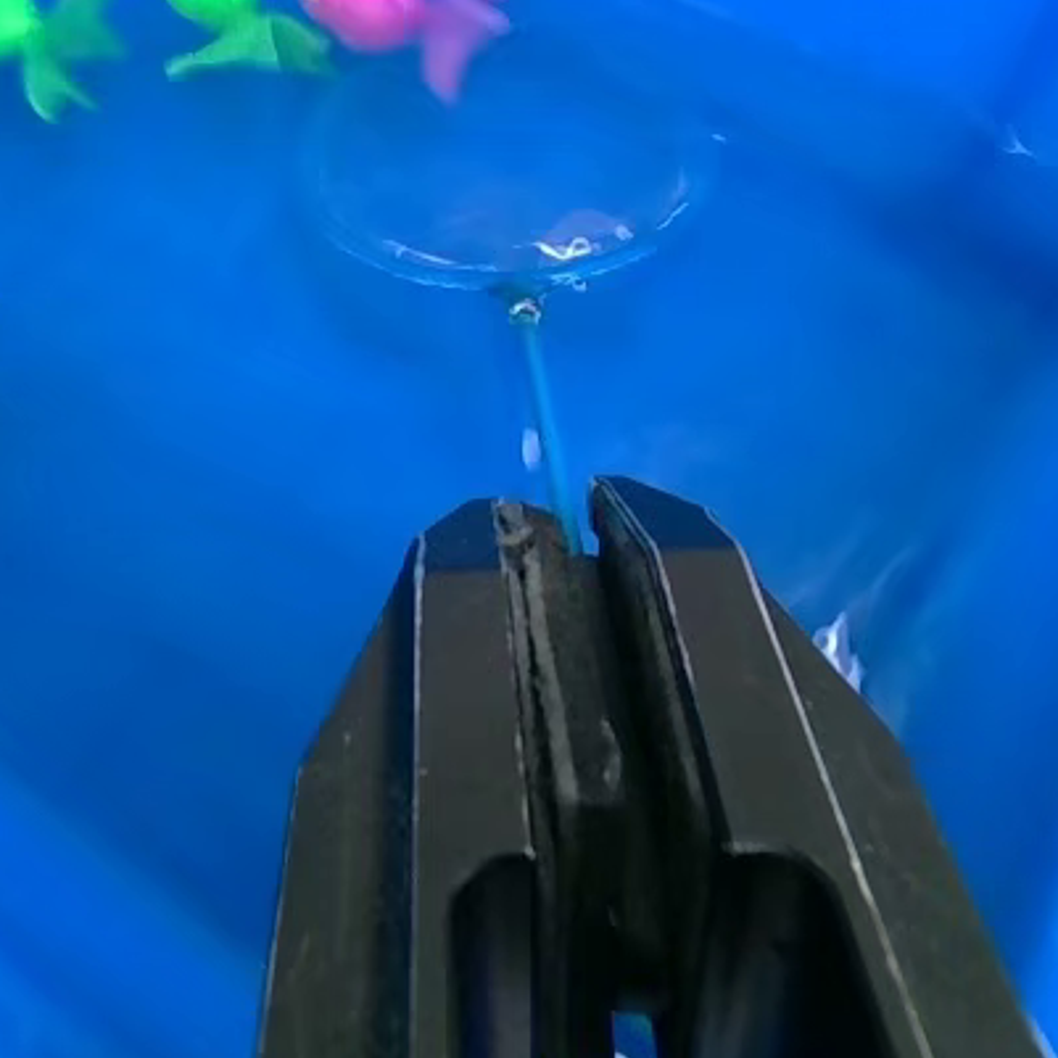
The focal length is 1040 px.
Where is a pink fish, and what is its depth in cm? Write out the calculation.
Location: (383, 1)
Edges: (308, 14), (488, 39)
Span in the image = √((488 − 308)² + (39 − 14)²) = 182 px
Real span ≈ 3.3 cm
Depth = focal length × real span / span in the image = 1040 × 3.3 / 182 = 18.9 cm
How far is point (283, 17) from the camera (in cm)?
18.3
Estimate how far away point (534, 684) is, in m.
0.07
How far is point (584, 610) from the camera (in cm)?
7.5
